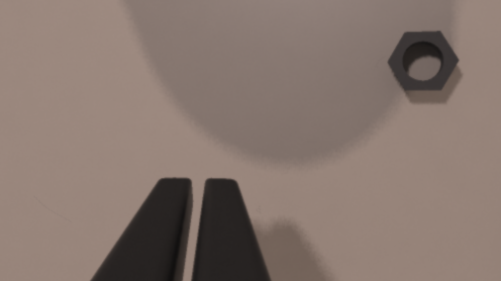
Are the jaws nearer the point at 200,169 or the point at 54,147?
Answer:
That's the point at 200,169.
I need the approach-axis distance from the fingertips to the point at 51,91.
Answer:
Still 4.8 centimetres.
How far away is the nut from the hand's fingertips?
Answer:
Close to 5.8 centimetres.
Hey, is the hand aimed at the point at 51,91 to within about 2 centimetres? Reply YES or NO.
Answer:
NO
